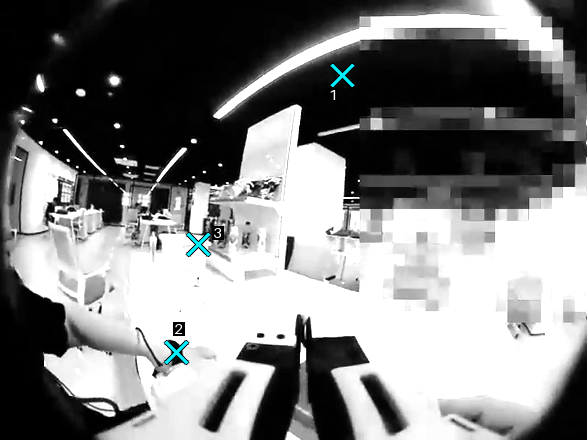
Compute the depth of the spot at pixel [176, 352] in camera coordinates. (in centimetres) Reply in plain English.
In camera coordinates, the spot at pixel [176, 352] has a depth of 22.2 cm.
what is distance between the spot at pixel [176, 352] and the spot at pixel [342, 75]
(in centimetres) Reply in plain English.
The actual distance between the spot at pixel [176, 352] and the spot at pixel [342, 75] is close to 269.9 cm.
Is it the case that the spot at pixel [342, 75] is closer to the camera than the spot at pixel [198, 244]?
no
